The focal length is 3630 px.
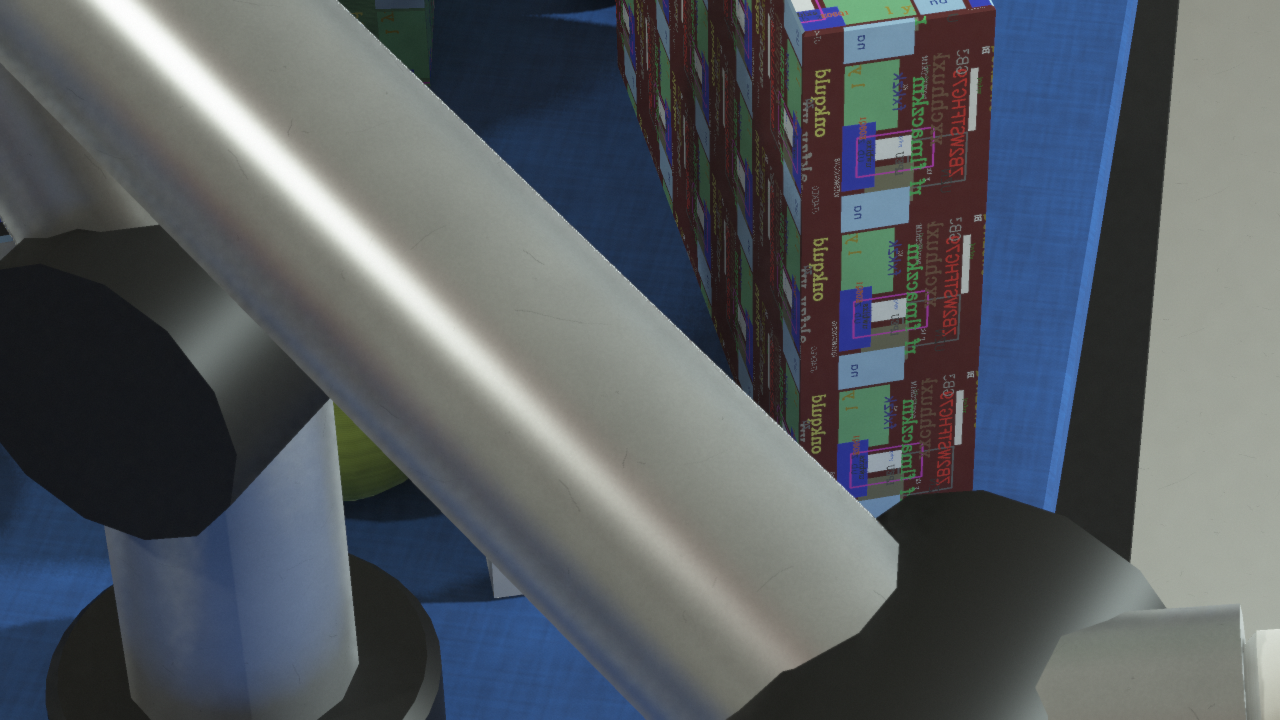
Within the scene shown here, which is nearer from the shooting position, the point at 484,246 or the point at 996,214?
the point at 484,246

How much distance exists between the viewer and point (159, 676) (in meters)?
1.026

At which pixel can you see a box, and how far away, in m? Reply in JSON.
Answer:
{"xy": [832, 214], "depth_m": 1.058}

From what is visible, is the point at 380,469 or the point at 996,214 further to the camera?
the point at 996,214

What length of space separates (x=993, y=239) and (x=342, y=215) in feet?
1.611

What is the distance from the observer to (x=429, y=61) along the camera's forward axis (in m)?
1.342

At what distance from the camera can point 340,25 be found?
844 mm

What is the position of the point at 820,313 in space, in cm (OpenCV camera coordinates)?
(5.4, -1.4, 108.1)

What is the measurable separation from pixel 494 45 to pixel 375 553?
0.283 meters

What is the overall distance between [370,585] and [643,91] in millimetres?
284

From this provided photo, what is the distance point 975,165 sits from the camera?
105.8cm

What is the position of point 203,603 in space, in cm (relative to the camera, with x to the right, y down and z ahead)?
(-12.0, 6.7, 100.0)

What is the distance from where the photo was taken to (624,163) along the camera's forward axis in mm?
1305

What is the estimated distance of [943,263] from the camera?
107.9cm

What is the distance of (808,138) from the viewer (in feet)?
3.408

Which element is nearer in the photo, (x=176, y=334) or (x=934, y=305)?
(x=176, y=334)

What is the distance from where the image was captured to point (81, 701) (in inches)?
41.35

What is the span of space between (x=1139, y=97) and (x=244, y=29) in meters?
0.889
